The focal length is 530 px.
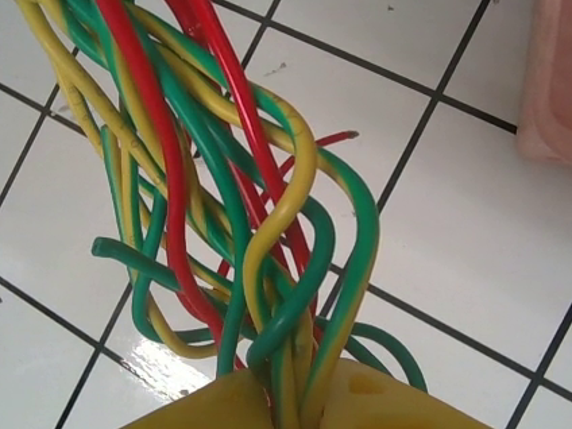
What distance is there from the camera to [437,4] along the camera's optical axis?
0.266 m

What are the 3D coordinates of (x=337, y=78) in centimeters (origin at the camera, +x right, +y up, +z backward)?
(2.7, 7.0, -27.5)

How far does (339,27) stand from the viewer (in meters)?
0.277

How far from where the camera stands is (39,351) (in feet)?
0.991

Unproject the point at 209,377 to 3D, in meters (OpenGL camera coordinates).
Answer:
(-0.040, -0.085, -0.279)

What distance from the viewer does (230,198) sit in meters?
0.083

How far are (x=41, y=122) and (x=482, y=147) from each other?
247 mm

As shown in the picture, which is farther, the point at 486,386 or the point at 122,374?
the point at 122,374

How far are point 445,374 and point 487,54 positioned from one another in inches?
6.15

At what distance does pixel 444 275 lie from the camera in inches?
10.14

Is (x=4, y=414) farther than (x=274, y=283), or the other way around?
(x=4, y=414)

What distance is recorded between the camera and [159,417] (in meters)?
0.073

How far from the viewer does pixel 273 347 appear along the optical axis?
74 millimetres

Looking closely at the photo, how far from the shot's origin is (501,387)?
0.816 ft

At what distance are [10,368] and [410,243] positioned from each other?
9.28 inches

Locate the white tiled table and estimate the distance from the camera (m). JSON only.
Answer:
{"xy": [499, 221], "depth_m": 0.253}
